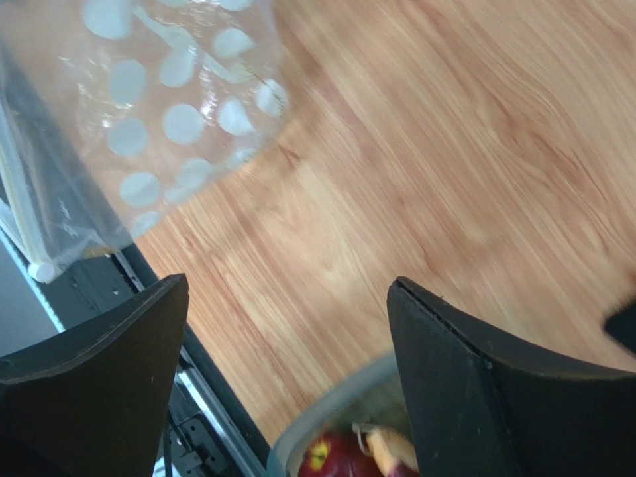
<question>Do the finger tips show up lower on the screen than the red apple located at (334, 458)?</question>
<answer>No.</answer>
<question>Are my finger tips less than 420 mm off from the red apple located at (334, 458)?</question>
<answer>Yes.</answer>
